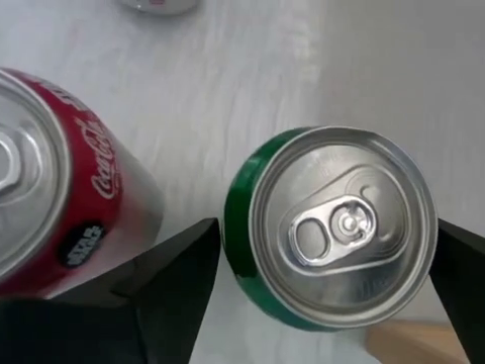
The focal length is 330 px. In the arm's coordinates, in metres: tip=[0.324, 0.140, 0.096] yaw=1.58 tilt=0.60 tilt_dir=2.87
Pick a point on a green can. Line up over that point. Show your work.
Green can: at (330, 228)
Where the gripper would land: (325, 237)
Offset right in the picture ~ -0.005 m
Offset up in the picture ~ 0.001 m
Picture right, in the arm's axes = (cos(yaw), sin(yaw)) = (cos(1.58), sin(1.58)) = (-0.009, 1.000)
Picture up, in the arm's axes = (-sin(yaw), cos(yaw)) = (-1.000, -0.009)
Move = offset right * picture right + offset up * picture up = -0.005 * (-0.009, 1.000) + 0.001 * (-1.000, -0.009) = (-0.001, -0.005) m
Target = tip + move = (0.324, 0.140) + (-0.001, -0.005) = (0.323, 0.135) m
Distance to move = sqrt((-0.001)**2 + (-0.005)**2) = 0.005 m
Lined up already (within 0.02 m)? 0.005 < 0.02, so yes
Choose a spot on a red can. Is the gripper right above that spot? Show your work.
Red can: at (31, 182)
Where the gripper would land: (325, 237)
Offset right in the picture ~ -0.077 m
Offset up in the picture ~ 0.011 m
Picture right, in the arm's axes = (cos(yaw), sin(yaw)) = (cos(1.58), sin(1.58)) = (-0.009, 1.000)
Picture up, in the arm's axes = (-sin(yaw), cos(yaw)) = (-1.000, -0.009)
Move = offset right * picture right + offset up * picture up = -0.077 * (-0.009, 1.000) + 0.011 * (-1.000, -0.009) = (-0.010, -0.077) m
Target = tip + move = (0.324, 0.140) + (-0.010, -0.077) = (0.314, 0.063) m
Distance to move = sqrt((-0.010)**2 + (-0.077)**2) = 0.078 m
Lined up (within 0.02 m)? 0.078 >= 0.02, so no
